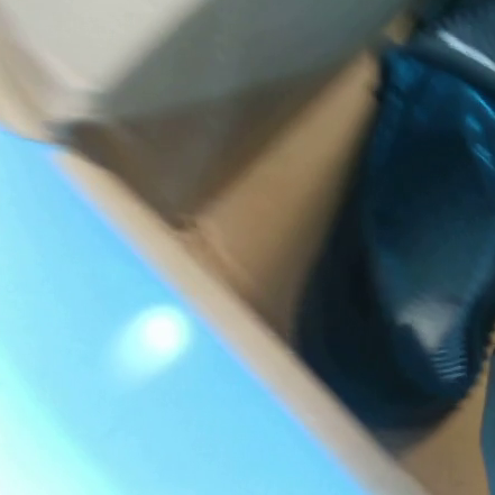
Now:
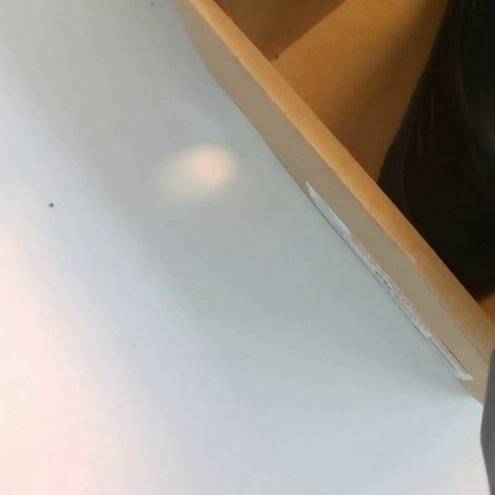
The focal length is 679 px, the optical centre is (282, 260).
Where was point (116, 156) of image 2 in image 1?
[64, 316]
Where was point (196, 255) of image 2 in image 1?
[167, 409]
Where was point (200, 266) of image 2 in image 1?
[173, 421]
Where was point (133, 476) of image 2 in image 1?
out of view
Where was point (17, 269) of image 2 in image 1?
out of view
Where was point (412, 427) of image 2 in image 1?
out of view
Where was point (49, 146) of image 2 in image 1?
out of view
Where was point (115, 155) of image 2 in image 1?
[63, 315]
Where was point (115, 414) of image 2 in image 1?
out of view
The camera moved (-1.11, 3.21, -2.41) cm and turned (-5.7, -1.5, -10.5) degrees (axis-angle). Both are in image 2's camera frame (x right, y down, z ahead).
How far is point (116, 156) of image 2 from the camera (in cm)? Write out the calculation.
In image 1: (64, 316)
Lens distortion: small
Corrected for the turn = (64, 316) rotated by (5.7, 1.5, 10.5) degrees = (83, 210)
Disparity in y = 210 - 156 = 54 px
Pixels from centre = 210 - 260 = -50 px
Depth = (focal length * move down - pixels from centre * move ahead) / disparity = (679 * 3.21 - (-50) * (-2.41)) / 54 = (2179.59 - 120.5) / 54 = 2059.09 / 54 = 38.1 cm
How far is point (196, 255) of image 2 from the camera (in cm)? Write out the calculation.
In image 1: (167, 409)
Lens distortion: small
Corrected for the turn = (167, 409) rotated by (5.7, 1.5, 10.5) degrees = (168, 318)
Disparity in y = 318 - 255 = 63 px
Pixels from centre = 318 - 260 = 58 px
Depth = (focal length * move down - pixels from centre * move ahead) / disparity = (679 * 3.21 - 58 * (-2.41)) / 63 = (2179.59 - (-139.78)) / 63 = 2319.37 / 63 = 36.8 cm
